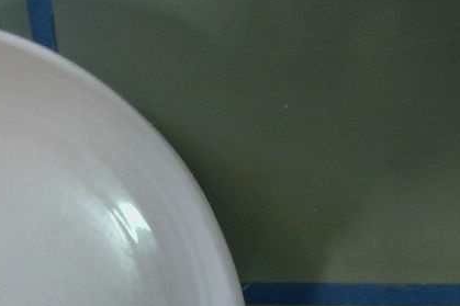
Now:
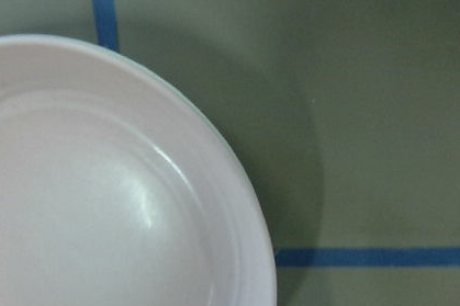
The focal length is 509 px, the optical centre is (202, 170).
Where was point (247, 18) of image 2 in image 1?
[204, 7]
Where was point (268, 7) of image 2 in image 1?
out of view
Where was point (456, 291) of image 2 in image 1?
out of view
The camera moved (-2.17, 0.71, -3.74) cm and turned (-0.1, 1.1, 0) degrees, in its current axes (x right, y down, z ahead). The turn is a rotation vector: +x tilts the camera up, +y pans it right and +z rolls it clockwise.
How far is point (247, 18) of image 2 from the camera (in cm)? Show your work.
Same point in image 1: (204, 7)
Lens distortion: small
Corrected for the turn = (204, 7) rotated by (0.1, -1.1, 0) degrees = (194, 6)
Shift in x = 194 − 247 = -53 px
Pixels from centre = 194 − 202 = -8 px
Depth = (focal length × move right − pixels from centre × move ahead) / shift = (509 × (-2.17) − (-8) × (-3.74)) / (-53) = (-1104.53 − 29.92) / (-53) = -1134.45 / (-53) = 21.4 cm
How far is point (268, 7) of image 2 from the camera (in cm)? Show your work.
Same point in image 1: out of view, so can't triangulate
Depth ≈ 21.3 cm
